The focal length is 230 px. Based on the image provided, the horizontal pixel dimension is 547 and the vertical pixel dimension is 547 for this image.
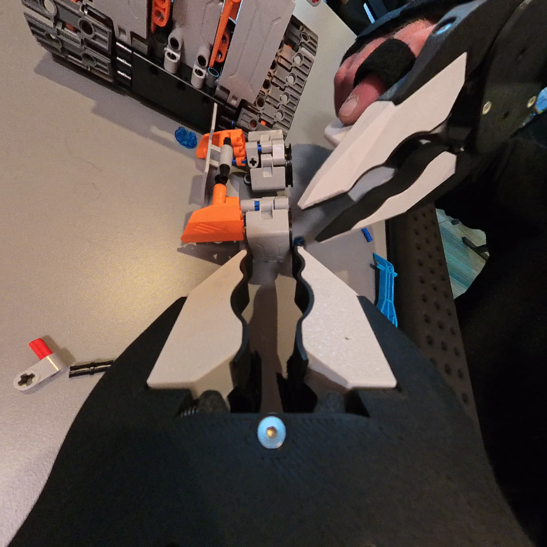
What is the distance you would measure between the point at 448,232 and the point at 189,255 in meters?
2.886

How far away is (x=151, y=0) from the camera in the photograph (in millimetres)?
120

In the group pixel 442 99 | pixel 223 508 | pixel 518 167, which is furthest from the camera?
pixel 518 167

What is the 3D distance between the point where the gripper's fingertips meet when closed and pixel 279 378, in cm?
8.6

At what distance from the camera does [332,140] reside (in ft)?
0.478

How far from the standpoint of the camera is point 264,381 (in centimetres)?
14.9

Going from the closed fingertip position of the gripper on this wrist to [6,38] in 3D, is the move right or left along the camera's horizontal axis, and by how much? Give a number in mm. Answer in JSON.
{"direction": "left", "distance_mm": 157}

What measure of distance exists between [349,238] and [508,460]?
28.3 cm

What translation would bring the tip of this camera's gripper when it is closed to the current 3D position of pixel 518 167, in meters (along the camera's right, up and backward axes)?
(0.319, 0.123, -0.147)

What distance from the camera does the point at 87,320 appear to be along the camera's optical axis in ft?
0.371

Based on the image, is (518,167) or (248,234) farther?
(518,167)

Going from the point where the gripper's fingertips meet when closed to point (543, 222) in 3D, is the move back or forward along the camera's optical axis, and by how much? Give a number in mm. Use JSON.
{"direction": "forward", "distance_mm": 131}

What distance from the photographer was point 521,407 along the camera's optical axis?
0.238 metres

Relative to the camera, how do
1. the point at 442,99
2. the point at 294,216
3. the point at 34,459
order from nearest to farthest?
the point at 34,459 < the point at 442,99 < the point at 294,216

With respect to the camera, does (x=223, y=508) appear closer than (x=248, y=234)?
Yes

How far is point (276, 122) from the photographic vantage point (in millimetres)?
171

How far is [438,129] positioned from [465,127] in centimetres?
1.4

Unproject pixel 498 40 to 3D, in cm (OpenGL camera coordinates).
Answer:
(10.6, 11.0, -10.8)

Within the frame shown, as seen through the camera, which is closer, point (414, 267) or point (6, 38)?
point (6, 38)

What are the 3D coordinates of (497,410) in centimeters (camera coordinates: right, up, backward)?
(24.8, -15.1, -25.4)

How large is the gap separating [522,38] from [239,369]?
0.199 m

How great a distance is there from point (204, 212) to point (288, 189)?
0.376 ft

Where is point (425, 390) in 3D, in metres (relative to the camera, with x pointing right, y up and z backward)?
(0.040, -0.031, -0.061)

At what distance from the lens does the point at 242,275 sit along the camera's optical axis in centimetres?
10.5

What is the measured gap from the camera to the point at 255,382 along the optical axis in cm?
14.5

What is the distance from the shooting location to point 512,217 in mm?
307

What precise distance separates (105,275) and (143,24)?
0.436 feet
